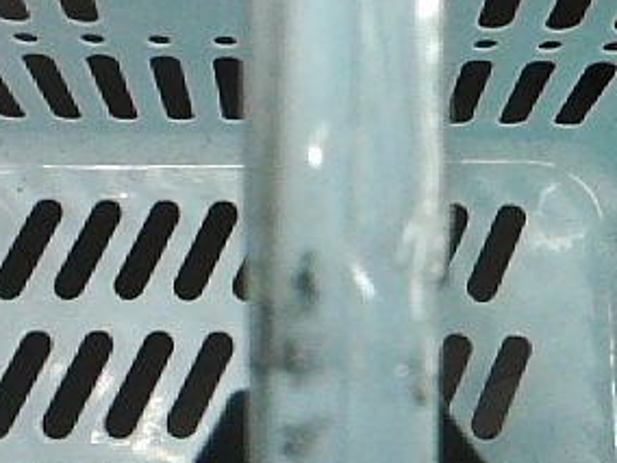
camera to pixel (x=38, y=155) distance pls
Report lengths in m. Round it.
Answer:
about 0.33 m
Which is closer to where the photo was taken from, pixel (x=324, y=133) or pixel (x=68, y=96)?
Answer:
pixel (x=324, y=133)
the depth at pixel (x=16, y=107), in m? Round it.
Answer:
about 0.32 m
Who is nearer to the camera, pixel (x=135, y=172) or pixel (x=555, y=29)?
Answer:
pixel (x=555, y=29)
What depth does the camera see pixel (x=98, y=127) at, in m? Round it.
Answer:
about 0.32 m
